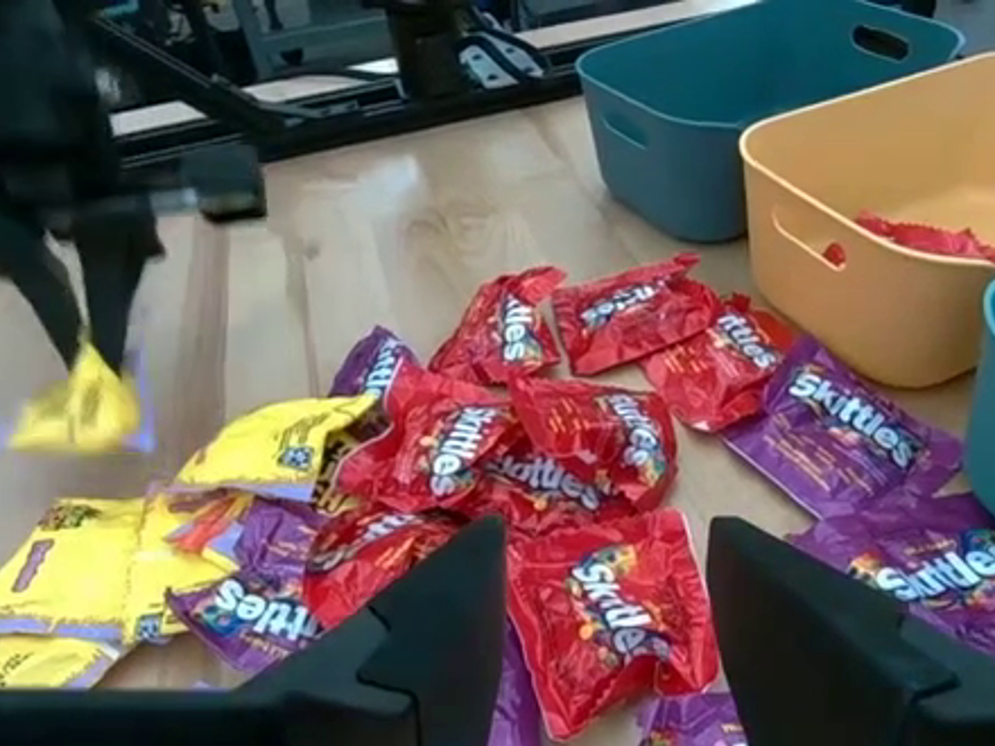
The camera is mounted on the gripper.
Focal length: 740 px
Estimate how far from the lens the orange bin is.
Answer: About 413 millimetres
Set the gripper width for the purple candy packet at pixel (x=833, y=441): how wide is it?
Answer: About 68 millimetres
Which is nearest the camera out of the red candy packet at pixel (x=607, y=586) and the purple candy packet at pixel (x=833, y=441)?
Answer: The red candy packet
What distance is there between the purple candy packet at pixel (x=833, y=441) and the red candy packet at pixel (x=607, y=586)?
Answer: About 116 millimetres
